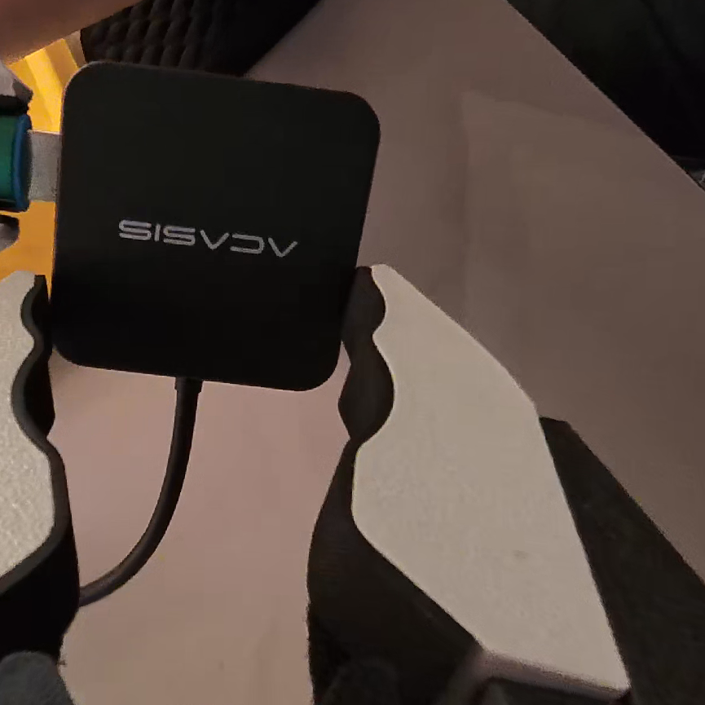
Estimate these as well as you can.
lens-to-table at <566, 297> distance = 29.2 centimeters
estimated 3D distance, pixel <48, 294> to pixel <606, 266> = 23.3 centimeters
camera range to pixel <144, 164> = 11.7 centimeters
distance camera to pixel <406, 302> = 11.9 centimeters
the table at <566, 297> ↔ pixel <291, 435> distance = 13.9 centimeters
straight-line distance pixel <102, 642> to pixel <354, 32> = 36.6 centimeters
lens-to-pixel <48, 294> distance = 11.3 centimeters
